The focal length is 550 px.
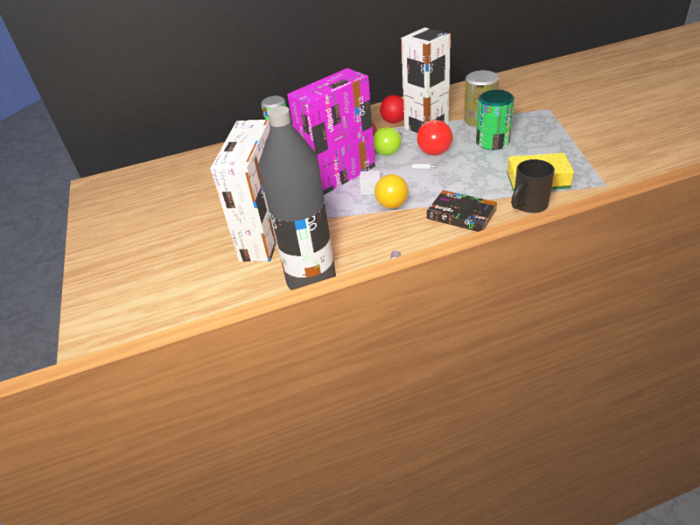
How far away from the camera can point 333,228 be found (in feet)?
3.458

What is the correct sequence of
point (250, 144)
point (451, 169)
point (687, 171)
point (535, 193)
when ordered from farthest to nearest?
1. point (451, 169)
2. point (535, 193)
3. point (250, 144)
4. point (687, 171)

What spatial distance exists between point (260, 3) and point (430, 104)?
503mm

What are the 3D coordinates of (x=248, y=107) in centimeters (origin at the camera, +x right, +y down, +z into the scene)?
(-27.5, -42.3, 149.4)

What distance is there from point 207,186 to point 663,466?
1.202 metres

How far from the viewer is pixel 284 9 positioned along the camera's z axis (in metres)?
1.373

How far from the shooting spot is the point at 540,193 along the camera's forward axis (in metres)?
0.999

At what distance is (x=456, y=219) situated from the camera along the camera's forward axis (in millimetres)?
1008

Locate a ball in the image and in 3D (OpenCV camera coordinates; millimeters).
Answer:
(391,191), at (78, -134, 1034)

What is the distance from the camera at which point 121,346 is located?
0.528 meters

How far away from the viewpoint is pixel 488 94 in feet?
3.845

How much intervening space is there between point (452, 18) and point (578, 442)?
1.154 metres

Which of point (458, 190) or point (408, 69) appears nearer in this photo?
point (458, 190)

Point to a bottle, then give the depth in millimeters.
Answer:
(296, 203), 801 millimeters

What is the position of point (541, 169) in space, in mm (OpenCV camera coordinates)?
(359, -175, 1031)

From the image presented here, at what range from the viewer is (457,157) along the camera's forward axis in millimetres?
1202

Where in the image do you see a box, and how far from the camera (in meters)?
(245, 191), 0.899 meters

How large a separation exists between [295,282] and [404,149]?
0.495 meters

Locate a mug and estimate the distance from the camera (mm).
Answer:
(533, 189), 994 mm

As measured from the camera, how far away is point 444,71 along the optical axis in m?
1.213
